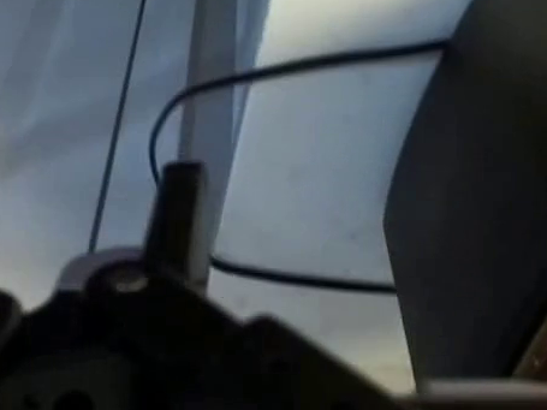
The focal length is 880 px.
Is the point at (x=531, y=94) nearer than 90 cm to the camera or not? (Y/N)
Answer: Y
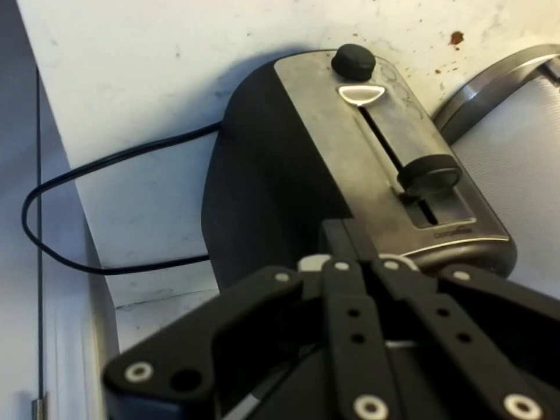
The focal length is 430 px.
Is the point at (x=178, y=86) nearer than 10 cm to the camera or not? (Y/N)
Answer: N
